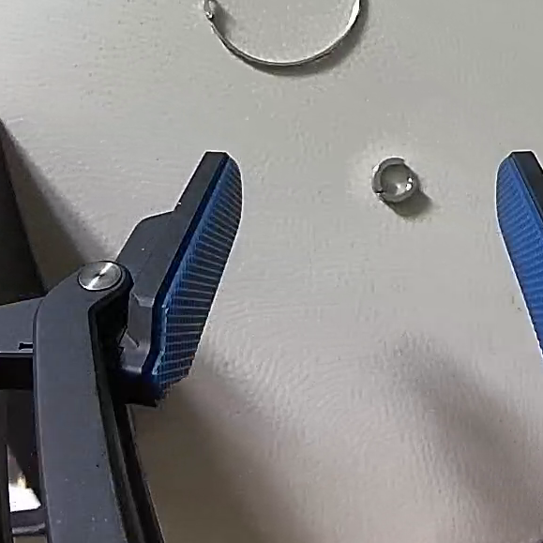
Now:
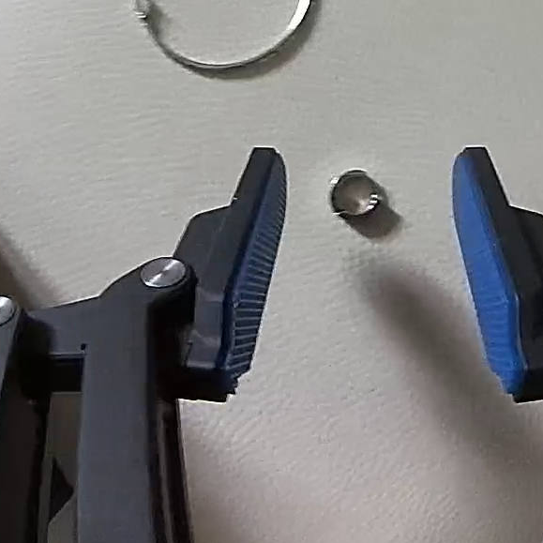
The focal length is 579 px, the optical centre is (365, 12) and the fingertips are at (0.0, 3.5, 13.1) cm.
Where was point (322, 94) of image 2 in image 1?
[367, 92]
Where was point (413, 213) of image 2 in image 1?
[442, 197]
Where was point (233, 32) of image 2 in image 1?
[291, 35]
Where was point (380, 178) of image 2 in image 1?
[415, 165]
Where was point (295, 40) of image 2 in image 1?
[345, 45]
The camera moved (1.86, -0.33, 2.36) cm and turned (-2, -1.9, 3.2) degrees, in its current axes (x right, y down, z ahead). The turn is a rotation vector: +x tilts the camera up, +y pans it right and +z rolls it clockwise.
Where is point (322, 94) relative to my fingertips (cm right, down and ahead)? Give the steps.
Same point in image 1: (367, 92)
Lens distortion: small
With the camera's turn undone = (367, 92) rotated by (2, 1.9, -3.2) degrees = (390, 71)
Parallax in x = 390 - 322 = 68 px
Pixels from centre = 390 - 365 = 25 px
Depth = (focal length * move right - pixels from centre * move ahead) / parallax = (579 * 1.86 - 25 * 2.36) / 68 = (1076.94 - 59) / 68 = 1017.94 / 68 = 15.0 cm
Right of the camera = (x - centre x) * depth / focal length = (322 - 365) * 15.0 / 579 = -1.1 cm
Down from the camera = (y - centre y) * depth / focal length = (94 - 12) * 15.0 / 579 = 2.1 cm
From the fingertips = (right, down, depth) - fingertips = (-1.1, 2.1, 15.0) - (0.0, 3.5, 13.1) = (-1.1, -1.4, 1.9) cm
Between the fingers? no
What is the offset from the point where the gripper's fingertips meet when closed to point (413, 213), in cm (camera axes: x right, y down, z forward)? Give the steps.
Same point in image 1: (442, 197)
Lens distortion: small
With the camera's turn undone = (442, 197) rotated by (2, 1.9, -3.2) degrees = (470, 171)
Parallax in x = 470 - 413 = 57 px
Pixels from centre = 470 - 365 = 105 px
Depth = (focal length * move right - pixels from centre * move ahead) / parallax = (579 * 1.86 - 105 * 2.36) / 57 = (1076.94 - 247.8) / 57 = 829.14 / 57 = 14.5 cm
Right of the camera ~ 1.3 cm
Down from the camera ~ 5.3 cm
From the fingertips = (right, down, depth) - fingertips = (1.3, 5.3, 14.5) - (0.0, 3.5, 13.1) = (1.3, 1.8, 1.4) cm
Between the fingers? no
